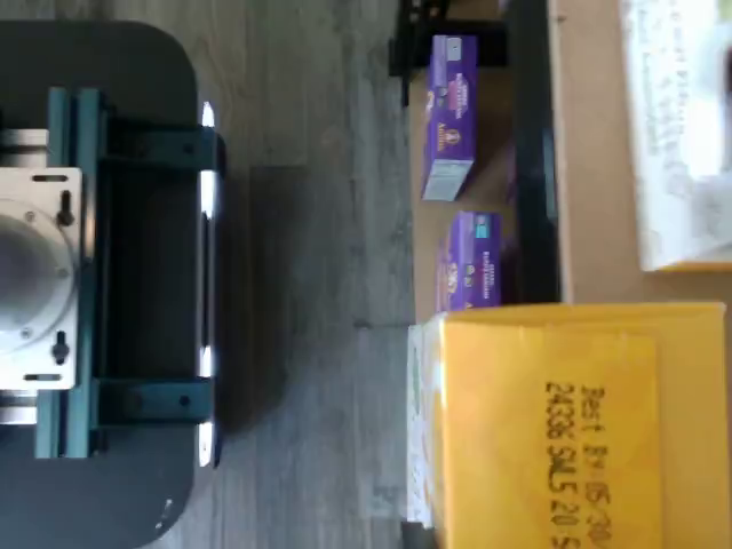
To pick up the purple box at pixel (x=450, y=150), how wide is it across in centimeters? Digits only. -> 5.7
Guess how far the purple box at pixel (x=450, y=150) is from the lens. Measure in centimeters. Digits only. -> 75.3
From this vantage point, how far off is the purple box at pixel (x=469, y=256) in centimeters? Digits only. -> 73.8
